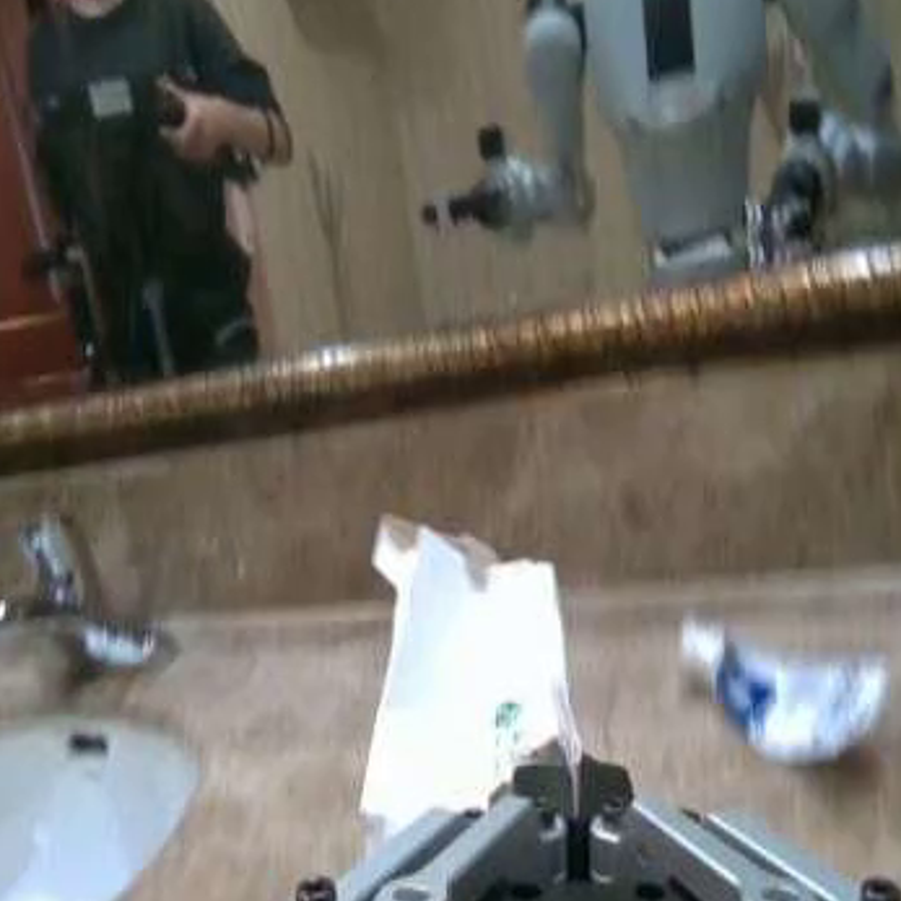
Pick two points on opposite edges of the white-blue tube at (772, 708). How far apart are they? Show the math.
Actual span ≈ 5.5 cm
Endpoints: (763, 753), (784, 659)
Apparent span = √((784 − 763)² + (753 − 659)²) = 96 px
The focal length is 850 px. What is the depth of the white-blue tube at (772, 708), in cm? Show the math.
Depth = focal length × actual span / apparent span = 850 × 5.5 / 96 = 48.7 cm
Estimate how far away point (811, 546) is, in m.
0.626
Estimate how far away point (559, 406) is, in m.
0.670
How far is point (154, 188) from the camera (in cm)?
164.4
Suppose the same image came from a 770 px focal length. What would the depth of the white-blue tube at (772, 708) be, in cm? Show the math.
Depth = focal length × actual span / apparent span = 770 × 5.5 / 96 = 44.1 cm
